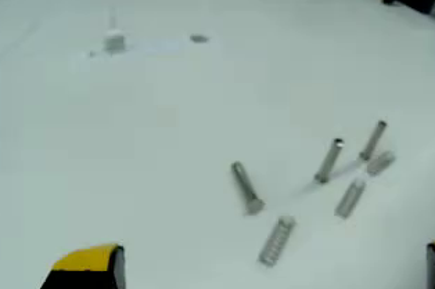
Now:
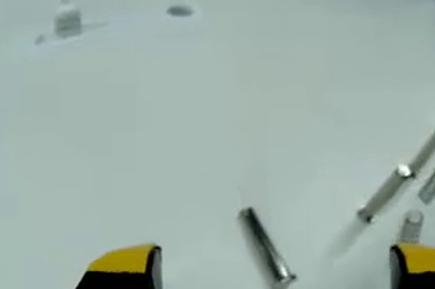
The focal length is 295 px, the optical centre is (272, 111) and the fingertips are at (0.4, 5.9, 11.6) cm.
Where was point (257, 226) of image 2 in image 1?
[240, 171]
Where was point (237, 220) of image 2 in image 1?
[229, 171]
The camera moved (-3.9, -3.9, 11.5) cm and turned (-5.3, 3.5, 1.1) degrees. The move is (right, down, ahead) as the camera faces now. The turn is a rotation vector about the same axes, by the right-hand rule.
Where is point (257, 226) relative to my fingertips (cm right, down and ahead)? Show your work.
In image 1: (240, 171)
Lens distortion: small
With the camera's turn undone = (240, 171) rotated by (5.3, -3.5, -1.1) degrees = (223, 144)
Disparity in y = 144 − 226 = -82 px
Pixels from centre = 144 − 111 = 33 px
Depth = (focal length × move down − pixels from centre × move ahead) / disparity = (295 × (-3.9) − 33 × 11.5) / (-82) = (-1150.5 − 379.5) / (-82) = -1530 / (-82) = 18.7 cm
Right of the camera ≈ -1.0 cm
Down from the camera ≈ 7.7 cm
From the fingertips = (right, down, depth) − fingertips = (-1.0, 7.7, 18.7) − (0.4, 5.9, 11.6) = (-1.4, 1.8, 7.1) cm
Would closing now pinch that exact spot? no
